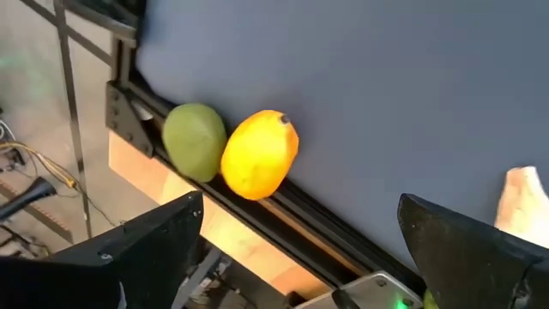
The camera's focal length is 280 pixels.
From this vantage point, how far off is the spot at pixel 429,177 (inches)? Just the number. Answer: 7.6
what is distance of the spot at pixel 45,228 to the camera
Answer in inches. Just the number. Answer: 145.0
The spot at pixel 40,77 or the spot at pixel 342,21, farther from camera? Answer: spot at pixel 40,77
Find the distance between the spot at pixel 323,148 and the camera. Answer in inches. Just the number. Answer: 8.5
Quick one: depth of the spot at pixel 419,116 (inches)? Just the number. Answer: 6.8
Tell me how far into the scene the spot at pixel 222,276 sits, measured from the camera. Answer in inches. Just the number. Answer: 78.6
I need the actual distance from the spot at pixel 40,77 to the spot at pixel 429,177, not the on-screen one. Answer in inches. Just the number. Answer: 100.2
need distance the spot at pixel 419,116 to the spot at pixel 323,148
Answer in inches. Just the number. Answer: 2.8
